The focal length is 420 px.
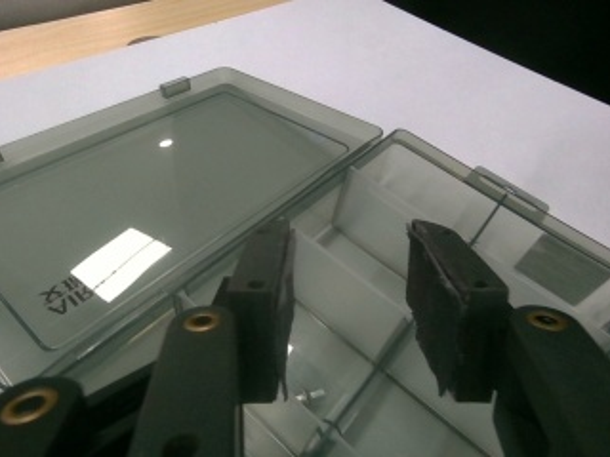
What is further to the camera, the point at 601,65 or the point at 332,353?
the point at 601,65

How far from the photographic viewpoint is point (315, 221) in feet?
0.69

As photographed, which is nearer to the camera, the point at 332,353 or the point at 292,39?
the point at 332,353

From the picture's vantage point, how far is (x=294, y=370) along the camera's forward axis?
16.7cm

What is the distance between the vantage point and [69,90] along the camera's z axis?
26.6 cm

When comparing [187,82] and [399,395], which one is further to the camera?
[187,82]

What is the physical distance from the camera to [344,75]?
33.4 centimetres

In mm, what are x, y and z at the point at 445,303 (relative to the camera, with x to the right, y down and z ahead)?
(28, 15, 81)

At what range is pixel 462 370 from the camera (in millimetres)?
76

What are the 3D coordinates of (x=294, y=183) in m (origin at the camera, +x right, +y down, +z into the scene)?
(-0.006, -0.025, 0.232)

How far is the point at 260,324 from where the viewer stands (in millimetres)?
74

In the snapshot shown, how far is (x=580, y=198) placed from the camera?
27.2 cm

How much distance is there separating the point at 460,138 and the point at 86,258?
252 millimetres

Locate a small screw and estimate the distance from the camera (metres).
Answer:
[317,395], 0.161 metres

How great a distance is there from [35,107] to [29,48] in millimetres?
113

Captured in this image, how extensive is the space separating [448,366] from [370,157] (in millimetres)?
144

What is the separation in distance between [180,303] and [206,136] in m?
0.14

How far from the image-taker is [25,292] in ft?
0.53
